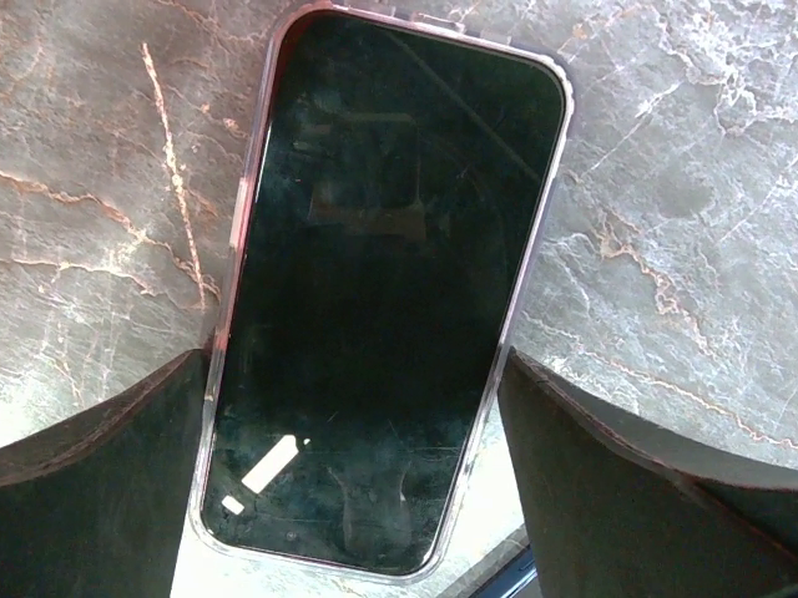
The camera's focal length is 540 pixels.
The Euclidean distance from the gripper fingertips to the black phone @ (412, 123) is 6.5 cm.
